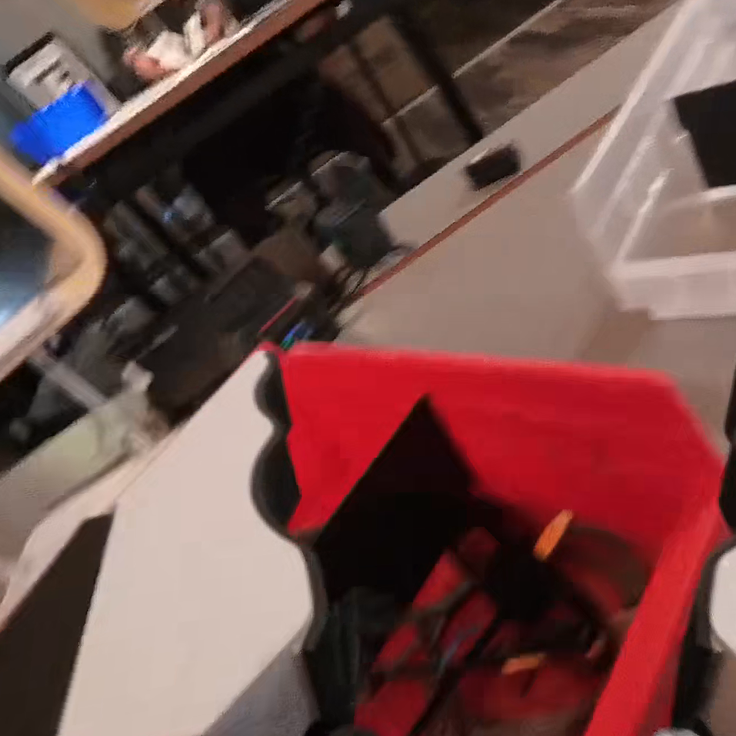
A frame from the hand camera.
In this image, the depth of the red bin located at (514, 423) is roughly 27.6 cm.
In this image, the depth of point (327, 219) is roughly 69.4 cm.
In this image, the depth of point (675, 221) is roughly 40.9 cm.
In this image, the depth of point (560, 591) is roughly 25.0 cm.
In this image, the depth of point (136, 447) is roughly 68.8 cm.
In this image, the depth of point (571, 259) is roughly 47.7 cm.
